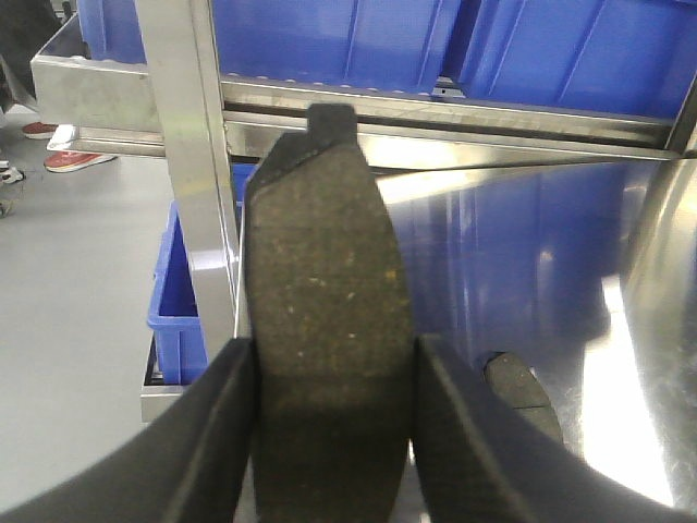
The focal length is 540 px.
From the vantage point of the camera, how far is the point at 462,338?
16.38 inches

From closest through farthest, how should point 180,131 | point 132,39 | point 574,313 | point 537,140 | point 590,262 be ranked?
point 574,313, point 590,262, point 180,131, point 132,39, point 537,140

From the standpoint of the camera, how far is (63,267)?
1.753 m

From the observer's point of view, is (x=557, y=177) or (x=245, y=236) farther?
(x=557, y=177)

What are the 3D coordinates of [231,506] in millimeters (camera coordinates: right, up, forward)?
(-18, -47, 94)

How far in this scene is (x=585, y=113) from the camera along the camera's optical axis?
68.4 cm

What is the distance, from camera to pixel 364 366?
0.105 metres

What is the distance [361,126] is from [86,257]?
57.99 inches

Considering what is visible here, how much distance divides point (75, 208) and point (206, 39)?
1.751 meters

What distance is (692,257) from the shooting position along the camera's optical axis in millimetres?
501

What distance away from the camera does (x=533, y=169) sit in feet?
2.093

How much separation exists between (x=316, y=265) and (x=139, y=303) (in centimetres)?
163.0

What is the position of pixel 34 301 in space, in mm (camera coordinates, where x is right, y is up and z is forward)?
(-903, -188, 1624)

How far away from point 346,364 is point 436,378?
18 millimetres

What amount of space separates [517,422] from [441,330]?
1.139ft

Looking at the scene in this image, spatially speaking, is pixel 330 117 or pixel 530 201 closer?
pixel 330 117

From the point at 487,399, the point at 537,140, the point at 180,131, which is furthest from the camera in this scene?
the point at 537,140

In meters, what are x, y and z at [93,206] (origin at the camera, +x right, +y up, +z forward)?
(-0.919, 0.123, 2.051)

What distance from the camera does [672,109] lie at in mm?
731

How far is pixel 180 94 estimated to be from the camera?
0.534 meters

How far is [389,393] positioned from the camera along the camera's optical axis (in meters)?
0.107

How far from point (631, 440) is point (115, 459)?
1.199 feet
